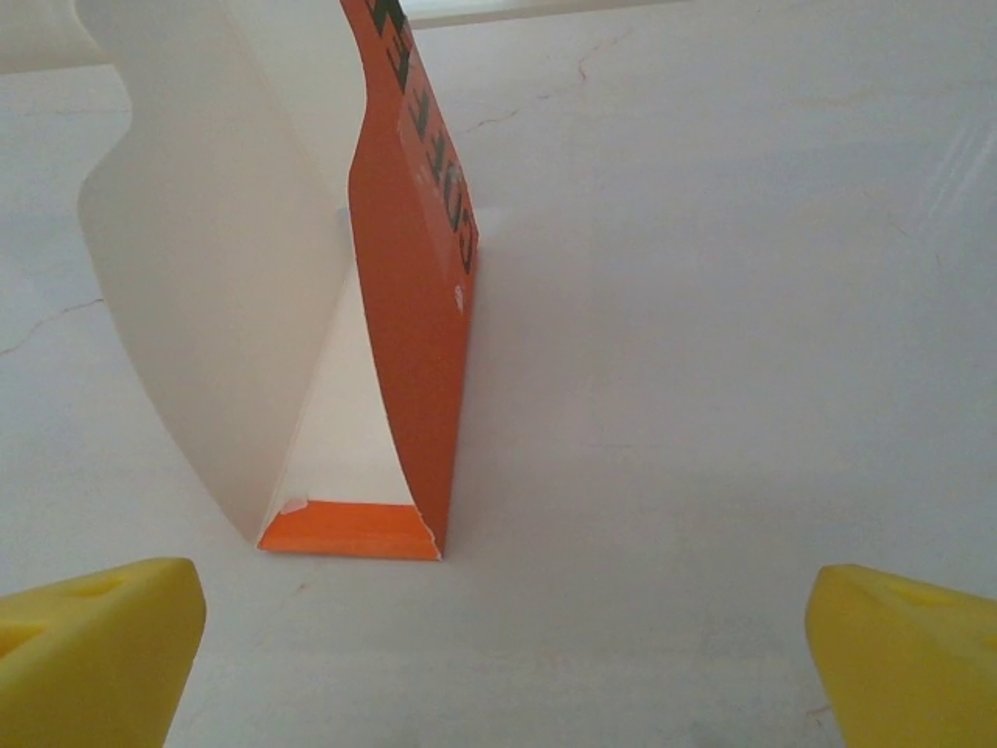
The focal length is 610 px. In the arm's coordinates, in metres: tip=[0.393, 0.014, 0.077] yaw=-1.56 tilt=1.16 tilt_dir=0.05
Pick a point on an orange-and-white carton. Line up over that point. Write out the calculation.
Orange-and-white carton: at (424, 314)
Spot straight below the gripper: (531, 692)
Offset right in the picture ≈ -0.023 m
Offset up in the picture ≈ 0.081 m
Picture right, in the arm's axes = (cos(yaw), sin(yaw)) = (cos(-1.56), sin(-1.56)) = (0.011, -1.000)
Picture up, in the arm's axes = (-sin(yaw), cos(yaw)) = (1.000, 0.011)
Move = offset right × picture right + offset up × picture up = -0.023 × (0.011, -1.000) + 0.081 × (1.000, 0.011) = (0.081, 0.024) m
Goal = tip + move = (0.393, 0.014) + (0.081, 0.024) = (0.474, 0.038) m
Length of the move = √(0.081² + 0.024²) = 0.084 m
Lined up to begin with (within 0.02 m)? 0.084 ≥ 0.02, so no
